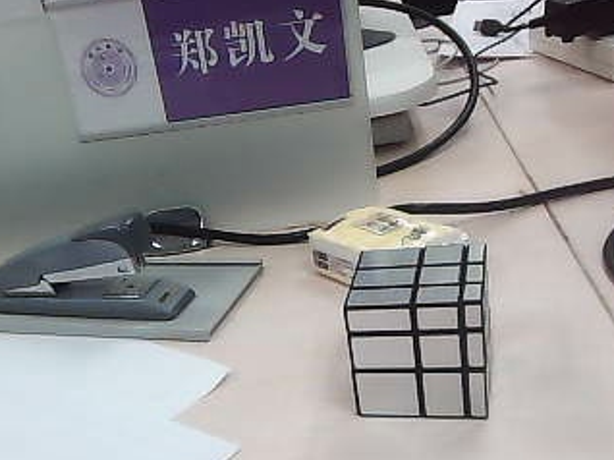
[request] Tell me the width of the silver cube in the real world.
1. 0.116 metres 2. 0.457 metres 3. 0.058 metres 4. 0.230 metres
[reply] 3.
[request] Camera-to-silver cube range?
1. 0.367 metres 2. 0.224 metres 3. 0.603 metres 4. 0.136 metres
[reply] 1.
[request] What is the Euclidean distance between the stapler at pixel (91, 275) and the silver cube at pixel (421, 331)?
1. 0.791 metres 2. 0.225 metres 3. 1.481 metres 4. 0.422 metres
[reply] 2.
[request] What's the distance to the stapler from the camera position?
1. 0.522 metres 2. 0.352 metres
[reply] 1.
